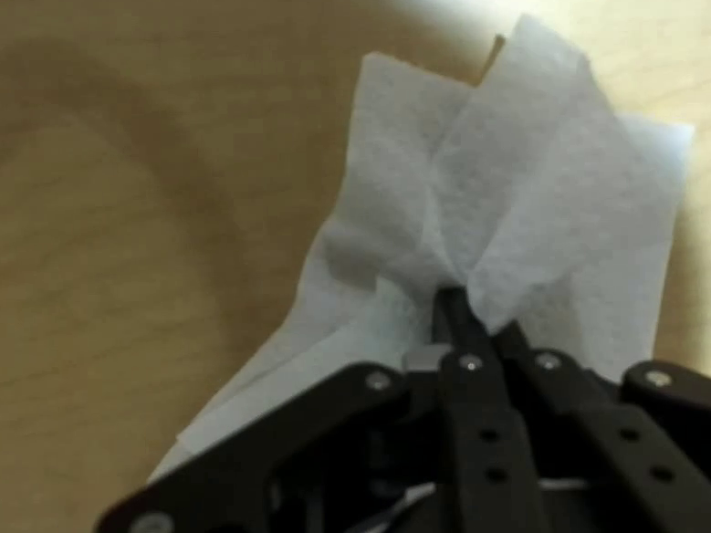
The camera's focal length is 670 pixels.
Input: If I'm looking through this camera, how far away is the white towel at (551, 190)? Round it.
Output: about 16 centimetres
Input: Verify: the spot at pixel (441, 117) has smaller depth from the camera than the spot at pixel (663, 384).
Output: no
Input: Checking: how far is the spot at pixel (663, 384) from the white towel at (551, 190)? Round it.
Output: about 6 centimetres
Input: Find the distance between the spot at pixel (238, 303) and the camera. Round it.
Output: about 17 centimetres
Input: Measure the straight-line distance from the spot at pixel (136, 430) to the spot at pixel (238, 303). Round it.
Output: about 4 centimetres
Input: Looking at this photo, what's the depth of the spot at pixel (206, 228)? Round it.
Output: about 16 centimetres
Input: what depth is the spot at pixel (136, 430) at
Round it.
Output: about 17 centimetres
